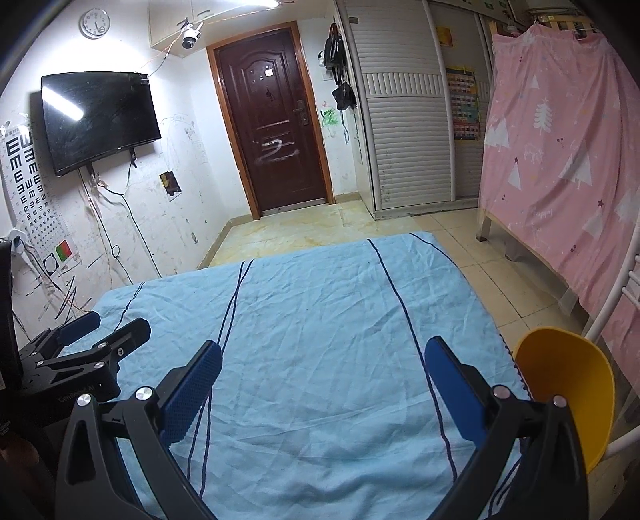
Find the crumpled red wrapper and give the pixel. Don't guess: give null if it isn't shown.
null

Say the depth of the spot at <308, 217>. Round it.
2.3 meters

How far back from the lens is the wrinkled light-blue cloth near <320, 340>? Round it. Don't guess: give null if it isn't shown.
0.2 meters

